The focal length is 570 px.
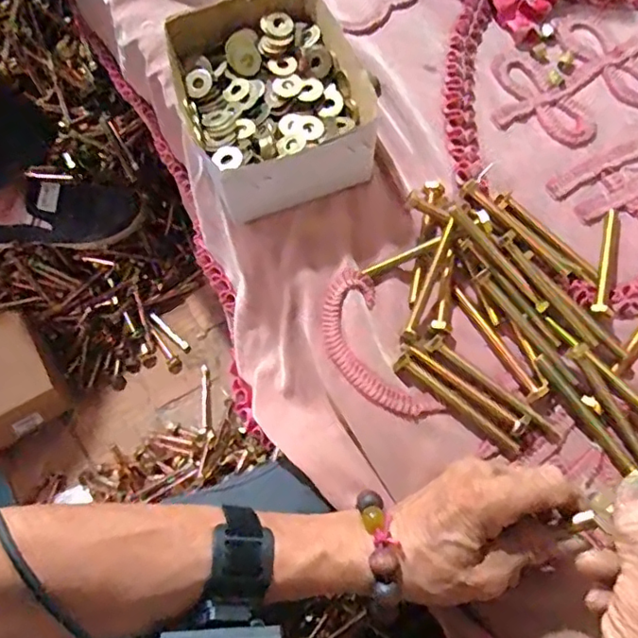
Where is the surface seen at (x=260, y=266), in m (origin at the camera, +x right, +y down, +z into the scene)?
(-0.049, -0.044, 0.472)

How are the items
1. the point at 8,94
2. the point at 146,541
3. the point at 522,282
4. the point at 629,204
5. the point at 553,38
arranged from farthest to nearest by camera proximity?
the point at 8,94 > the point at 553,38 > the point at 629,204 > the point at 522,282 > the point at 146,541

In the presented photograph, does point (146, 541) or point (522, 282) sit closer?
point (146, 541)

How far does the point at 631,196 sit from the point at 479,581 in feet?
1.125

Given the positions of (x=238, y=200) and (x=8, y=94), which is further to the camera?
(x=8, y=94)

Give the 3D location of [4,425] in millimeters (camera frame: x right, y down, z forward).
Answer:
(-464, 157, 830)

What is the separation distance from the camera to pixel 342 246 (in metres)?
0.460

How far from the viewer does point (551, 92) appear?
522mm

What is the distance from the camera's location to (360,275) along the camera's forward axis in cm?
45.5

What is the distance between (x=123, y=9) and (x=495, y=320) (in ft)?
1.628

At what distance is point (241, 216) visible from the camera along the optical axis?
0.472 metres

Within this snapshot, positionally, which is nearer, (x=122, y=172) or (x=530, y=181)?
(x=530, y=181)

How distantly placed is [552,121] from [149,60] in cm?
39.5

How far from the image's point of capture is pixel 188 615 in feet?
1.063

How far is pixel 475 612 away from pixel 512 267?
247 millimetres

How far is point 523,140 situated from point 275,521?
38.1cm

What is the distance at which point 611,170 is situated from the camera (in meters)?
0.494

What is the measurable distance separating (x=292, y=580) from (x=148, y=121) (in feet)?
1.772

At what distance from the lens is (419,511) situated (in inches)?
14.07

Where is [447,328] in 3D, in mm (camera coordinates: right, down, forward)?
(98, 7, 436)

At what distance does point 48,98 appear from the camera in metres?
0.880

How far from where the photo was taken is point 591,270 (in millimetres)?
449

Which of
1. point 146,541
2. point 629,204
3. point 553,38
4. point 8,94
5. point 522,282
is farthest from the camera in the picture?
point 8,94
